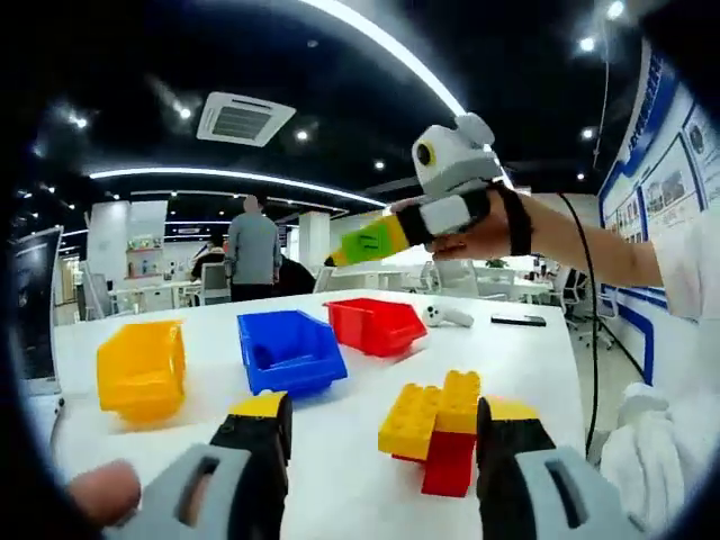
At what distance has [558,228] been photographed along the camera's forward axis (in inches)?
7.43

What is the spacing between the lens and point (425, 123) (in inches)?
95.04

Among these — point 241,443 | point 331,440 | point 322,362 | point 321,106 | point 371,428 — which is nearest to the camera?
point 241,443

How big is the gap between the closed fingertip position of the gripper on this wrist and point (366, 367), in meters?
0.234

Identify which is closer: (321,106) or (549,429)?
(549,429)

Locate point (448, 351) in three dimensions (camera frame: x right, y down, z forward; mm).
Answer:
(133, 113, 407)

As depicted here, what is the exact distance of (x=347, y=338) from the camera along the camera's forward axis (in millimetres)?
440

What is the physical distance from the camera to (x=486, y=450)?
0.226ft

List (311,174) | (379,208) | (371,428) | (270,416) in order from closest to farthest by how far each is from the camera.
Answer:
(270,416), (371,428), (311,174), (379,208)

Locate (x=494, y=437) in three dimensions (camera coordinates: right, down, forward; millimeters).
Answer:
(45, 55, 68)

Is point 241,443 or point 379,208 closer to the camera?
point 241,443

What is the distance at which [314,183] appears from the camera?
409.4 centimetres

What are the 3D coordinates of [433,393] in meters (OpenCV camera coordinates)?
(0.042, 0.075, 0.157)

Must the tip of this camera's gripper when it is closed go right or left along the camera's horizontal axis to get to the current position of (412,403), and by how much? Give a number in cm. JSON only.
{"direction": "right", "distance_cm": 2.8}

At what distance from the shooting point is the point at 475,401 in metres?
0.138

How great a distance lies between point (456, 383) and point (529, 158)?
4032mm

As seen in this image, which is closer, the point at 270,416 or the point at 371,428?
the point at 270,416

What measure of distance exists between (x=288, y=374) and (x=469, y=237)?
238 millimetres

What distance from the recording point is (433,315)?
0.575 metres

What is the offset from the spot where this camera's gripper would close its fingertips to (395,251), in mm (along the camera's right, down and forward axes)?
(16, -76, 32)

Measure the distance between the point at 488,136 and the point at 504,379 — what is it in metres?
0.299

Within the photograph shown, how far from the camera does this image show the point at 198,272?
2138 millimetres

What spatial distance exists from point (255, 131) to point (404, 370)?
2735mm

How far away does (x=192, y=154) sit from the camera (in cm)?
224.2

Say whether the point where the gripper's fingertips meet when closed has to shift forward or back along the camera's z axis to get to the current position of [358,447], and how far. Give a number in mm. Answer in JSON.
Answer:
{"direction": "forward", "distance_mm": 50}

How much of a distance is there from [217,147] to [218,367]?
3.504m

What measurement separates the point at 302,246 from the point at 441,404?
235.13 inches
